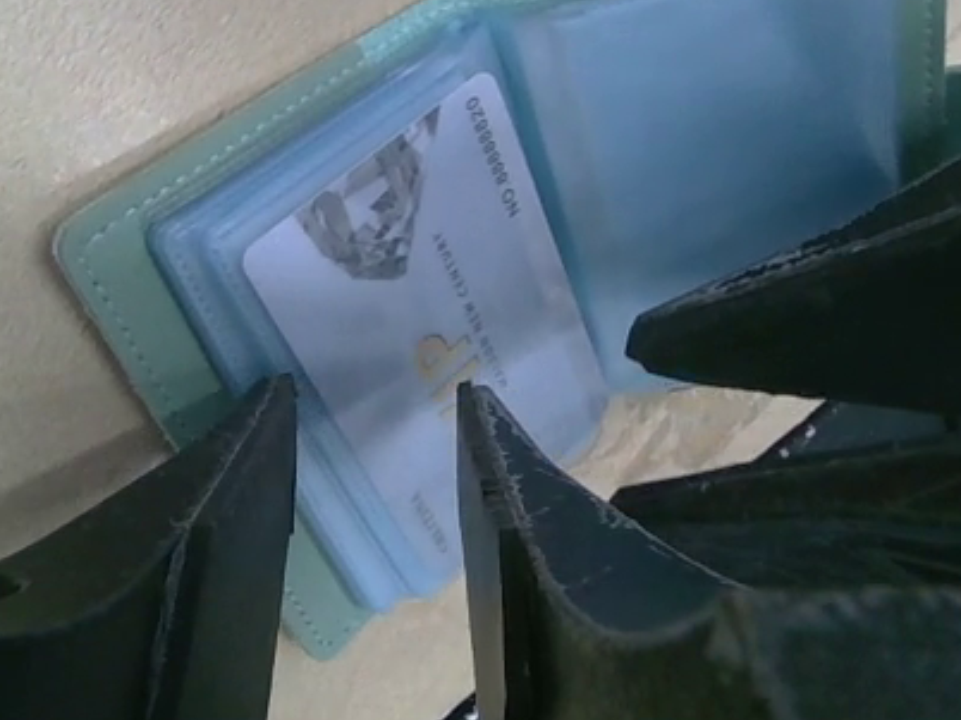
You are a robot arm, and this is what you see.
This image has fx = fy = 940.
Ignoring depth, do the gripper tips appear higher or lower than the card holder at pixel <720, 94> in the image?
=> Lower.
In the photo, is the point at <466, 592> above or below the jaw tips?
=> Below.
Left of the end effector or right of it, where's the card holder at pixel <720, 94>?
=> Right.
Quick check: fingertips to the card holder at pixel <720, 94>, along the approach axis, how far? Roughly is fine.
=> ~5 centimetres.
